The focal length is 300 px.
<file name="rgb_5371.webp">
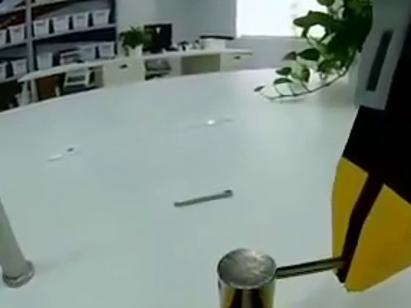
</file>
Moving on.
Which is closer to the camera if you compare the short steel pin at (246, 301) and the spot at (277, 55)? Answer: Of the short steel pin at (246, 301) and the spot at (277, 55), the one in front from the camera's view is the short steel pin at (246, 301).
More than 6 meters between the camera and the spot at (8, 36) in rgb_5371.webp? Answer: No.
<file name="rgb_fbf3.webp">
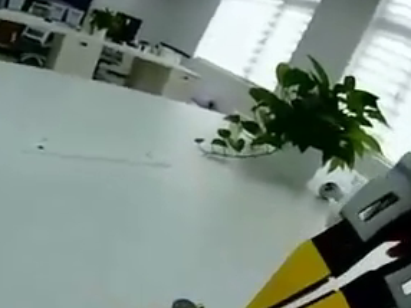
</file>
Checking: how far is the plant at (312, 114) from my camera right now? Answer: Relative to the camera, the plant at (312, 114) sits at a depth of 0.76 meters.
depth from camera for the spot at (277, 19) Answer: The spot at (277, 19) has a depth from the camera of 3.27 meters.
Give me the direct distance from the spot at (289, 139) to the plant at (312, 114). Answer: The distance separating the spot at (289, 139) and the plant at (312, 114) is roughly 0.09 meters.
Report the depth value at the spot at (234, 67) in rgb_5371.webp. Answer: The camera sees the spot at (234, 67) in rgb_5371.webp at a depth of 3.22 meters.
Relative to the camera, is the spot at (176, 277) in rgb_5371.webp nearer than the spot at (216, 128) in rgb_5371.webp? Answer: Yes.
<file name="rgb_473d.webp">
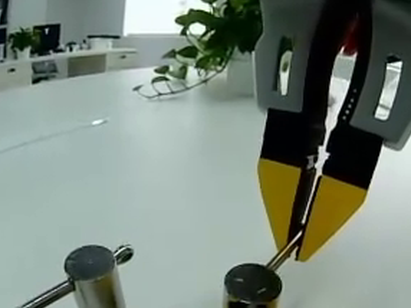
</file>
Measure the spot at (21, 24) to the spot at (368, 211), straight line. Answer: In the real scene, the spot at (21, 24) and the spot at (368, 211) are separated by 5.35 meters, point to point.
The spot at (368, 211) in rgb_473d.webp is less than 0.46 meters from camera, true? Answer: Yes.
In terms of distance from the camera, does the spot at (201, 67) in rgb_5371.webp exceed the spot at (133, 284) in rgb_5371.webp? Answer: Yes.
